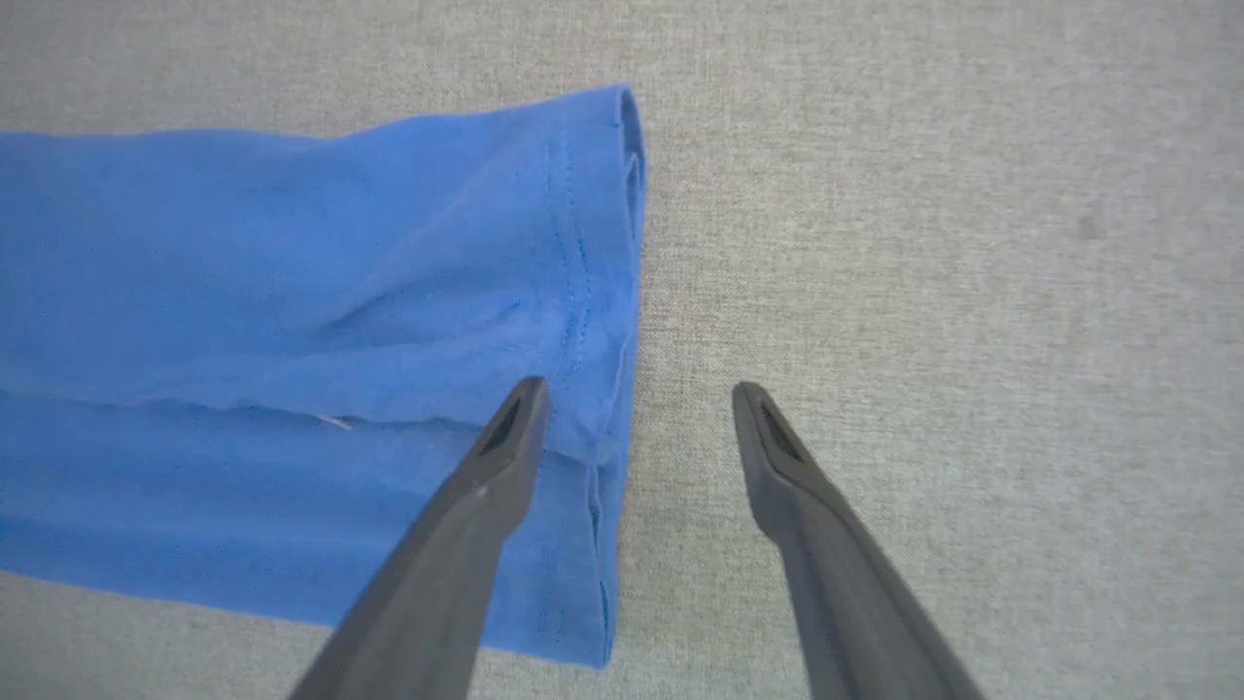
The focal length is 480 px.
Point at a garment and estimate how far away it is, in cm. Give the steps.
Position in the image: (292, 297)
Edge pixels: (322, 140), (322, 622)
Span in the image = 622 - 140 = 482 px
Real span: about 13.8 cm
Depth = focal length * real span / span in the image = 480 * 13.8 / 482 = 13.7 cm
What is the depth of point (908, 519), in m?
0.125
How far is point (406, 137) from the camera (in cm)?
13.1
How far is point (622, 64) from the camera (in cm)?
13.8
